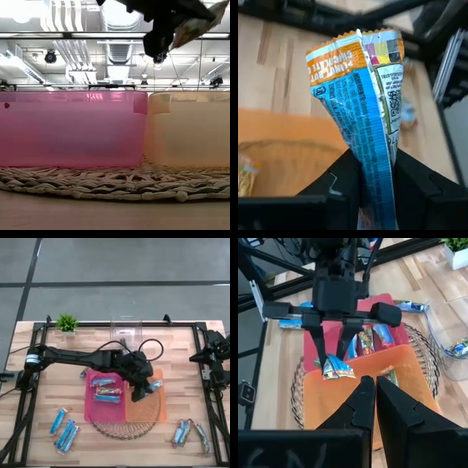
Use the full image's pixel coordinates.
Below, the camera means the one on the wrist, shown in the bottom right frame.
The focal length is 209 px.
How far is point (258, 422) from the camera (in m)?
0.519
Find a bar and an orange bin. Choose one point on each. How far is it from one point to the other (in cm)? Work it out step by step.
Bar: pixel (337, 369), depth ≈ 27.1 cm
Orange bin: pixel (328, 396), depth ≈ 50.7 cm
Difference in the image plane ≈ 9.8 cm
Depth difference = 50.7 − 27.1 = 23.6 cm
Distance = √(difference in the image plane² + depth difference²) = √(9.8² + 23.6²) = 25.6 cm
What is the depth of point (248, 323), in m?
2.247
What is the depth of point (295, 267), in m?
0.740
